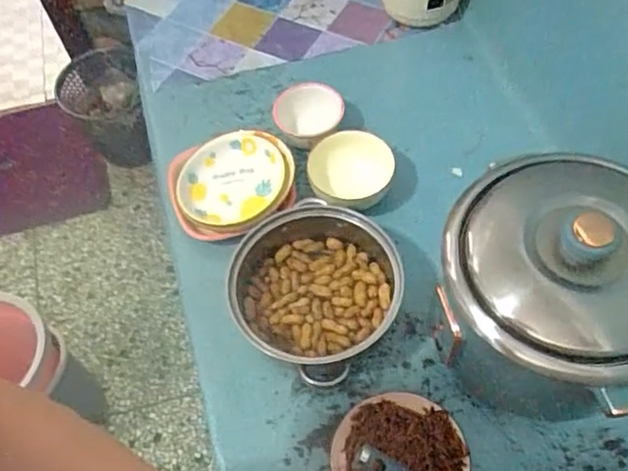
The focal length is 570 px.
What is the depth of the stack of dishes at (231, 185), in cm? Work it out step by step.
Edge pixels: (167, 185), (295, 185)
Physical size ≈ 20.4 cm
Size in the image = 295 − 167 = 128 px
Distance = focal length × physical size / size in the image = 570 × 20.4 / 128 = 90.8 cm
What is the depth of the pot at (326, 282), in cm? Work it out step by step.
Edge pixels: (375, 222), (259, 350)
Physical size ≈ 24.3 cm
Size in the image = √((375 − 259)² + (350 − 222)²) = 173 px
Distance = focal length × physical size / size in the image = 570 × 24.3 / 173 = 80.1 cm
